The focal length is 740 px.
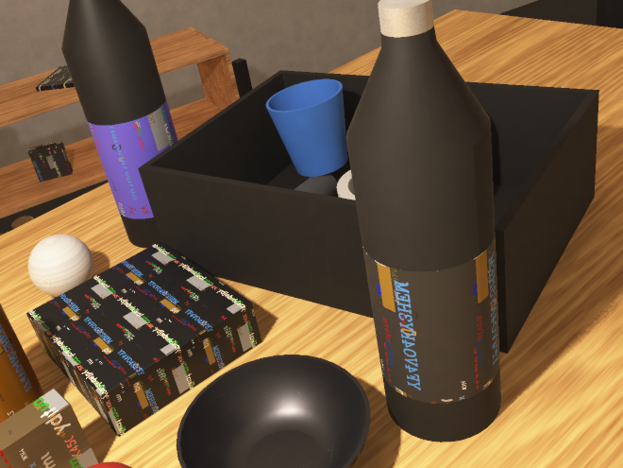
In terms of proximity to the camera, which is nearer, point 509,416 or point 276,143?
point 509,416

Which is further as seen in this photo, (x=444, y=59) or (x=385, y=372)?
(x=385, y=372)

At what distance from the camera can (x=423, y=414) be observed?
53.1 centimetres

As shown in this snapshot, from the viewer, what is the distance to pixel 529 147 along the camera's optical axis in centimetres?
78.0

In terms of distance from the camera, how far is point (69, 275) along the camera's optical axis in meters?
0.749

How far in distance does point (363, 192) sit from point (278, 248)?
0.249 m

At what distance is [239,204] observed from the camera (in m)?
0.688

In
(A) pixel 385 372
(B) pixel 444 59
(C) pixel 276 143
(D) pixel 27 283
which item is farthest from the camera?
(C) pixel 276 143

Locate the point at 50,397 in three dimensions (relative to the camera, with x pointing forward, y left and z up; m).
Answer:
(0.546, 0.195, -0.122)

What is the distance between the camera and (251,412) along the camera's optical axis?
578 millimetres

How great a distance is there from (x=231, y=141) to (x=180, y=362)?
12.47 inches

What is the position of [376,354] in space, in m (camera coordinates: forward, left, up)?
(0.632, -0.055, -0.103)

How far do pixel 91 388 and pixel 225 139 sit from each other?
13.63 inches

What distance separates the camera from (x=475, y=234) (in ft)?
1.489

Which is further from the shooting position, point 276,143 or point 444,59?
point 276,143

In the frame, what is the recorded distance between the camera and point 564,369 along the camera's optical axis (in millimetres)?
582

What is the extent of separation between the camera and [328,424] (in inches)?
22.11

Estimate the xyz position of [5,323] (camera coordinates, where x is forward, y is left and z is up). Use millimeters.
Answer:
(571, 239, -70)

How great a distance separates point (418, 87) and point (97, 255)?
1.778 feet

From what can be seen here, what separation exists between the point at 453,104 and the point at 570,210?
0.332 metres

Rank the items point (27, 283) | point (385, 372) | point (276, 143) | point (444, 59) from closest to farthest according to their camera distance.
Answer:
point (444, 59) → point (385, 372) → point (27, 283) → point (276, 143)

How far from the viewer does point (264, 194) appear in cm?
66.1

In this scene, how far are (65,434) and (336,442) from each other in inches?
7.92
